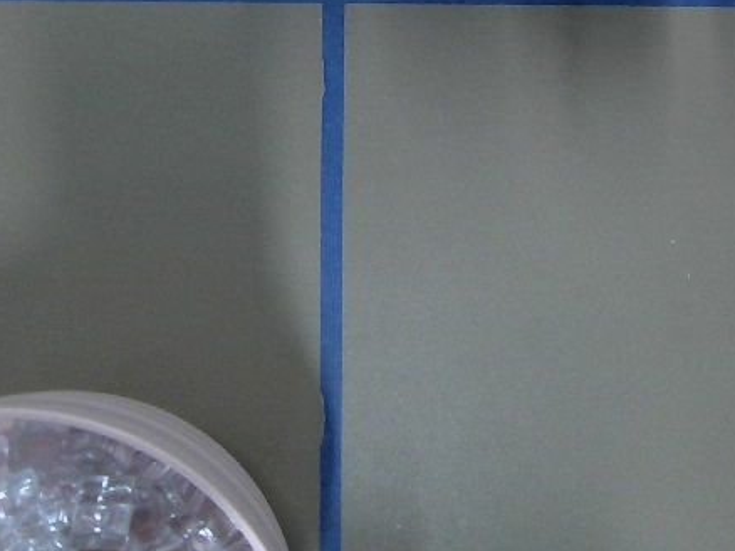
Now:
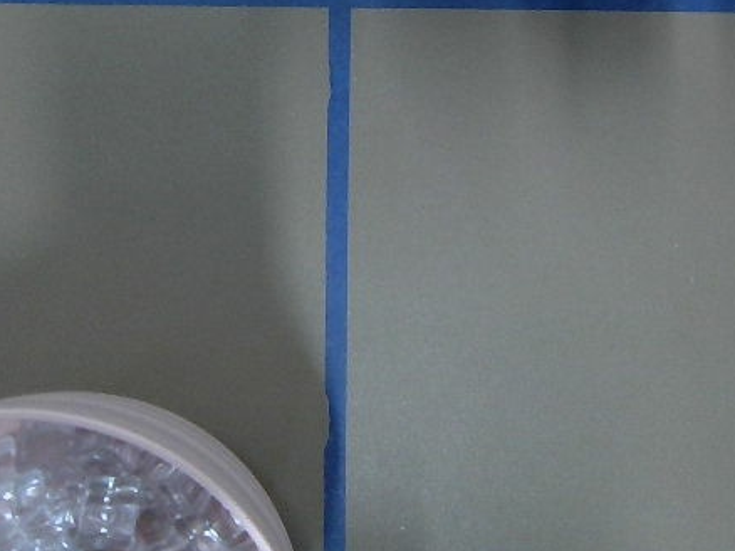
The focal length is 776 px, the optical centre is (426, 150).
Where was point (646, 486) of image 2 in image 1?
[644, 483]
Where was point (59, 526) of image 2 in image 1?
[53, 526]
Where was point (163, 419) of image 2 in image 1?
[157, 418]
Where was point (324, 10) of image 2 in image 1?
[318, 6]
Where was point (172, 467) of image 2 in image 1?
[165, 466]
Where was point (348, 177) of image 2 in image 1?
[342, 174]
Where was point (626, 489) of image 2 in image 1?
[623, 487]
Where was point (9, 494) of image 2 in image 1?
[2, 494]
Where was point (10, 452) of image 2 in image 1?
[3, 452]
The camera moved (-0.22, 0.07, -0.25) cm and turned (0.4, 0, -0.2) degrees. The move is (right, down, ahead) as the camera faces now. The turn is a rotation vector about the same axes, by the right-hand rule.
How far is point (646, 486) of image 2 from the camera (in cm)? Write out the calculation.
Same point in image 1: (644, 483)
Lens distortion: small
With the camera's turn undone = (644, 483) rotated by (-0.4, 0, 0.2) degrees = (643, 490)
Shift in y = 490 − 486 = 4 px, too small to triangulate
Depth ≈ 36.2 cm
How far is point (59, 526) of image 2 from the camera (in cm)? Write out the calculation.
Same point in image 1: (53, 526)
Lens distortion: small
With the camera's turn undone = (53, 526) rotated by (-0.4, 0, 0.2) degrees = (50, 531)
Shift in x = 50 − 59 = -9 px, too small to triangulate
Depth ≈ 32.0 cm
